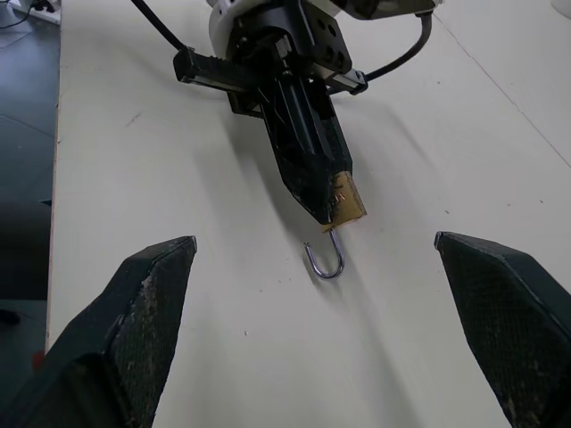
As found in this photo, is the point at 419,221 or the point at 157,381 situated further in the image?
the point at 419,221

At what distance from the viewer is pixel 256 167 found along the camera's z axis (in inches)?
8.81

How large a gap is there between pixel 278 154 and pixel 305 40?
5.5 cm

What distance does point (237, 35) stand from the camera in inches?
6.74

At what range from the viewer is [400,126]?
28.6cm

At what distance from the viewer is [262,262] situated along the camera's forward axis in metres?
0.191

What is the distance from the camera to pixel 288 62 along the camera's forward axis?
166 millimetres

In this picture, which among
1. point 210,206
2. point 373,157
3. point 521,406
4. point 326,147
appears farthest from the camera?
point 373,157

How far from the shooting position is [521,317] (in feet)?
0.218

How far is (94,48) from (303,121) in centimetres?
18.8

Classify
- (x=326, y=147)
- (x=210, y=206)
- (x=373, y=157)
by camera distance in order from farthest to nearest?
(x=373, y=157) → (x=210, y=206) → (x=326, y=147)

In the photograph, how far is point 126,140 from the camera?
0.214m

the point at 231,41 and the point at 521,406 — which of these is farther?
the point at 231,41

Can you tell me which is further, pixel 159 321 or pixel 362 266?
pixel 362 266

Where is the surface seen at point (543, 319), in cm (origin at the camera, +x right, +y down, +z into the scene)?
(4.7, 1.9, 6.1)

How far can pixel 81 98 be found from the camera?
0.733 ft

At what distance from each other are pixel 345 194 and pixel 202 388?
10.7cm

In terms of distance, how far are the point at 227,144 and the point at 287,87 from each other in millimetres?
74

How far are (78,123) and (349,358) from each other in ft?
0.687

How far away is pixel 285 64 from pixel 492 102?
0.286 m

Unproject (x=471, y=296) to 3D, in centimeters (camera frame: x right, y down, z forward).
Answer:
(4.7, 2.1, 8.5)

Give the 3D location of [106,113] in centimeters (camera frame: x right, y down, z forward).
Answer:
(-11.2, -6.4, 22.2)

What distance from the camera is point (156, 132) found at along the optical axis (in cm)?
22.2
